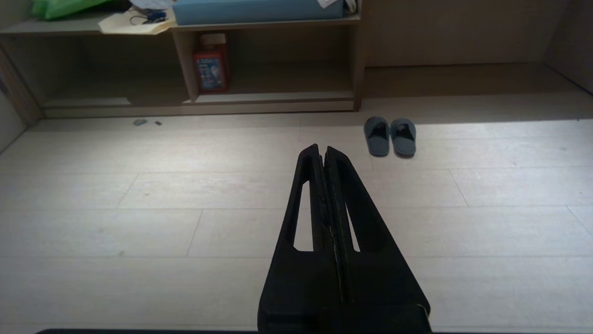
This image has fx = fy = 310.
<question>Does the slippers at pixel [404, 143] appear deeper in the image than the spot at pixel [146, 288]?</question>
<answer>Yes.</answer>
<question>Looking at this photo, what's the depth of the spot at pixel [103, 46]?</question>
<answer>184.5 centimetres.</answer>
<question>How far is the slippers at pixel [404, 143] to the spot at pixel [175, 195]?</question>
<answer>91.7 centimetres.</answer>
